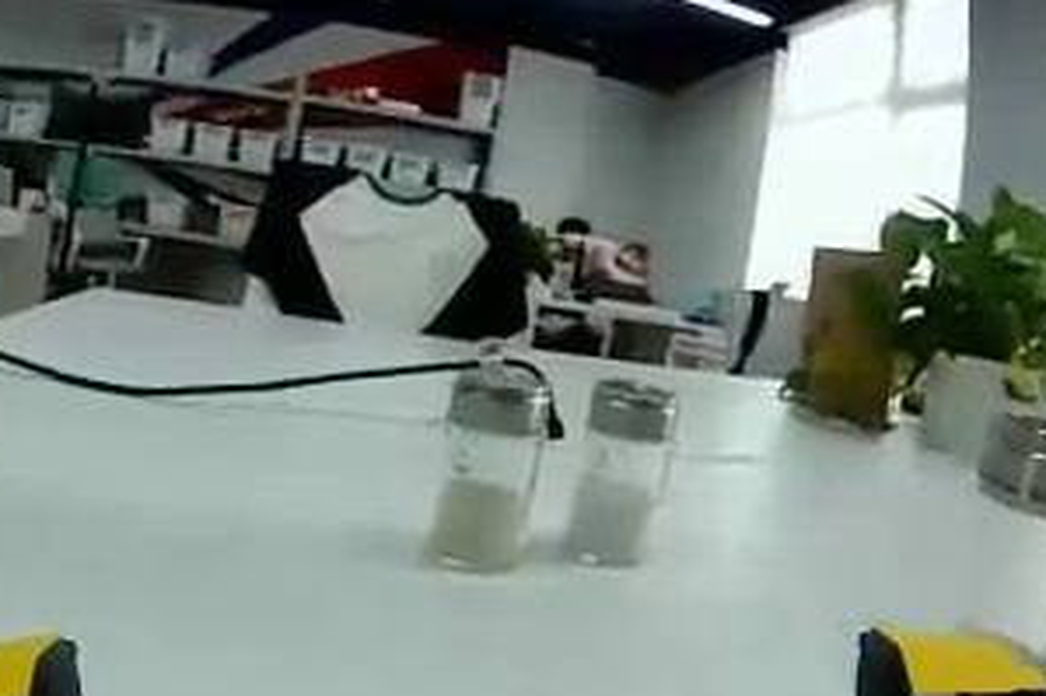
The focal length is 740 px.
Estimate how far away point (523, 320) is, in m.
1.23
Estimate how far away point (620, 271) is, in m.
3.38
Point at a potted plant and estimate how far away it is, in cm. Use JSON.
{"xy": [998, 292], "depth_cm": 78.6}
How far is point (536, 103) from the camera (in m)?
5.16
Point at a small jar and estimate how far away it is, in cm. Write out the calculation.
Location: (495, 424)
Endpoints: (473, 567), (506, 367)
Size in the image = √((506 - 473)² + (567 - 367)²) = 203 px
True size ≈ 9.4 cm
Distance from the camera = focal length × true size / size in the image = 740 × 9.4 / 203 = 34.3 cm
